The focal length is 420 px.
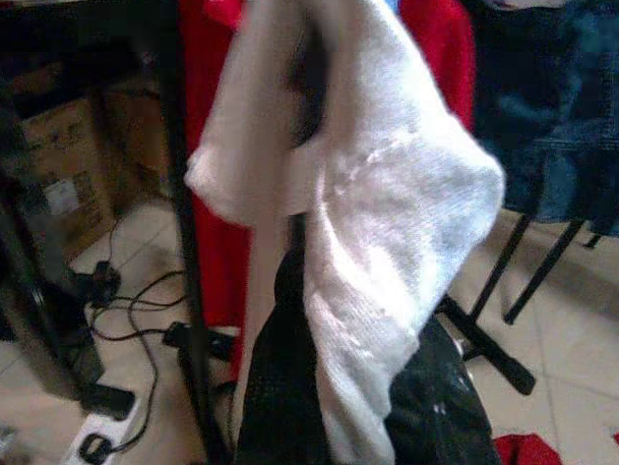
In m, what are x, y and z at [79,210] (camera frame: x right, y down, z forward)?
(-0.585, -0.057, 1.039)

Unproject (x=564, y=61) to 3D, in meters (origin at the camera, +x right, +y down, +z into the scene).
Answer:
(0.329, -0.220, 0.524)

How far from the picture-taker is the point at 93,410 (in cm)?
72.6

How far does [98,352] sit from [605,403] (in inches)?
43.33

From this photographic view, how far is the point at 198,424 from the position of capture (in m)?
0.775

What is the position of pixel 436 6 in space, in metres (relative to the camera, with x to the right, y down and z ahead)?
(0.082, -0.146, 0.264)

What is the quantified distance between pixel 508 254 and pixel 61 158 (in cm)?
101.6

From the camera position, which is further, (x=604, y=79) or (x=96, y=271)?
(x=96, y=271)

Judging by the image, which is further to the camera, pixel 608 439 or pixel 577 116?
pixel 608 439

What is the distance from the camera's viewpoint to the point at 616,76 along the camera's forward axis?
1.638ft

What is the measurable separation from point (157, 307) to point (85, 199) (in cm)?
34.8

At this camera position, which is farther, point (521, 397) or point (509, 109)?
point (521, 397)

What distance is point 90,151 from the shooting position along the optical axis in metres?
1.010

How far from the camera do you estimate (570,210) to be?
594mm

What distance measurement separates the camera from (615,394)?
935 millimetres

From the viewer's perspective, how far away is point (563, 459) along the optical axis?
0.826m

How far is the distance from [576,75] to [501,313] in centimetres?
71.5

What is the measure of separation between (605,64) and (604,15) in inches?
2.19

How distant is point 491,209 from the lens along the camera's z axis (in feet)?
0.205

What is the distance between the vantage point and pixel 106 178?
1.086 meters

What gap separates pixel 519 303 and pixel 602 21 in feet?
2.213
